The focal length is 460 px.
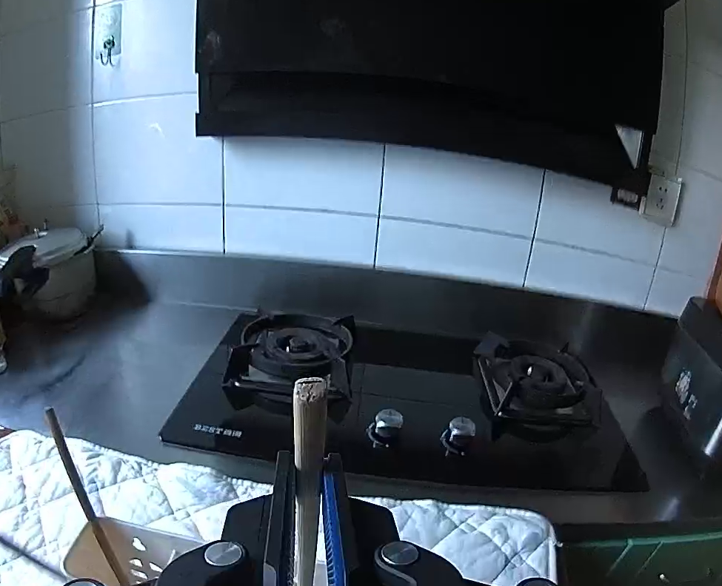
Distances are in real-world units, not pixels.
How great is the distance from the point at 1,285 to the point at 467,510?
0.848 meters

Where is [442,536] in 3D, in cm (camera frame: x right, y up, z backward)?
(9.7, -26.3, -44.5)

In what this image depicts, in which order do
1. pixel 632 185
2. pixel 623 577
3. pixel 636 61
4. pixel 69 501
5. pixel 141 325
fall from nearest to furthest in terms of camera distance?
pixel 69 501 → pixel 623 577 → pixel 636 61 → pixel 632 185 → pixel 141 325

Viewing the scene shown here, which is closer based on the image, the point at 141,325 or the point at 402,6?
the point at 402,6

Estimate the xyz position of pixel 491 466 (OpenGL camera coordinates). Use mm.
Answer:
(190, -238, -595)

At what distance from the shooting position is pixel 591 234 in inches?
35.38

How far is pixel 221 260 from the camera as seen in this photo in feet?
3.139

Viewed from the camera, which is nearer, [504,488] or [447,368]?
[504,488]

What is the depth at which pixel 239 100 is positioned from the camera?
0.794 metres

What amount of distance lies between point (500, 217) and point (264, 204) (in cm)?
48.9

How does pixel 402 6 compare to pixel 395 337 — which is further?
pixel 395 337

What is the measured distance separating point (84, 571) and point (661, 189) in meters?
1.136

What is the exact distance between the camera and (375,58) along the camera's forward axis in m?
0.726

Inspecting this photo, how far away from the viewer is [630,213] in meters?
0.870

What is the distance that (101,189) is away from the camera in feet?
3.058

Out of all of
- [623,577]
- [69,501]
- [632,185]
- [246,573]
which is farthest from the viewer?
[632,185]

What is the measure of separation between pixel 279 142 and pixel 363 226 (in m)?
0.243

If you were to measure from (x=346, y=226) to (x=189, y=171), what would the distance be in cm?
35.9

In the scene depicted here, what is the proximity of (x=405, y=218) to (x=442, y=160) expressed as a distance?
0.144 metres

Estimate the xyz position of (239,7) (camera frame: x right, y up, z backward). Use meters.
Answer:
(-0.197, 0.530, -0.692)

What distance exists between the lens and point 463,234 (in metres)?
0.927

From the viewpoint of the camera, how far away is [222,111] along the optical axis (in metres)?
0.799

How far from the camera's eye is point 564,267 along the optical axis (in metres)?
0.931
